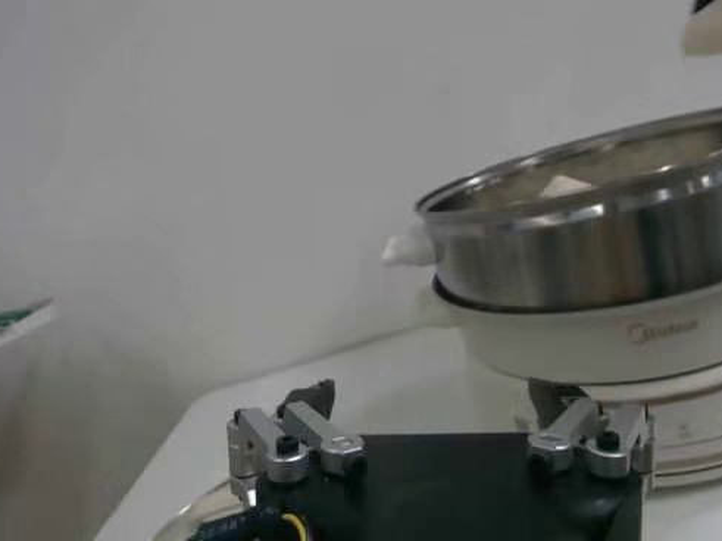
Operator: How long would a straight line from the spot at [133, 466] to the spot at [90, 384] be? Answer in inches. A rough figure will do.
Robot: 6 in.
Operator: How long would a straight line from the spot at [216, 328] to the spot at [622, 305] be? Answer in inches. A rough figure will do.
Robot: 24 in.
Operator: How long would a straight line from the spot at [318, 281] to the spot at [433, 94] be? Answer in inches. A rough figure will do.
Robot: 12 in.
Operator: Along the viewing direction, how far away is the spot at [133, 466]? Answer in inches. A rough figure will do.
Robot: 33 in.
